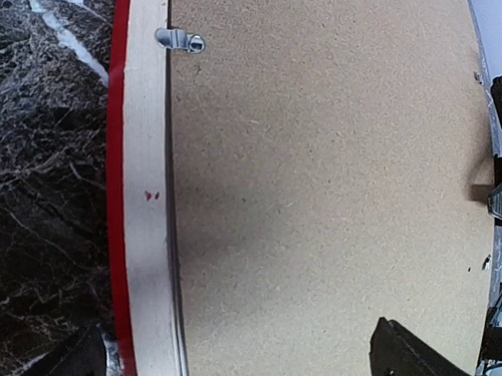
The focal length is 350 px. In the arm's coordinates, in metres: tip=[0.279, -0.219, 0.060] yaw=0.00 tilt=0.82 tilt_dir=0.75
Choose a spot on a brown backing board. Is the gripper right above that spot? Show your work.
Brown backing board: at (332, 132)
Where the gripper would land: (173, 312)
Gap right in the picture ≈ 0.087 m
Gap up in the picture ≈ 0.077 m
Picture right, in the arm's axes = (cos(yaw), sin(yaw)) = (cos(0.00), sin(0.00)) = (1.000, 0.000)
Picture up, in the arm's axes = (-sin(yaw), cos(yaw)) = (0.000, 1.000)
Move = gap right * picture right + gap up * picture up = 0.087 * (1.000, 0.000) + 0.077 * (0.000, 1.000) = (0.087, 0.077) m
Goal = tip + move = (0.279, -0.219) + (0.087, 0.077) = (0.366, -0.142) m
Distance to move = sqrt(0.087^2 + 0.077^2) = 0.116 m
Lined up (within 0.02 m)? 0.116 >= 0.02, so no
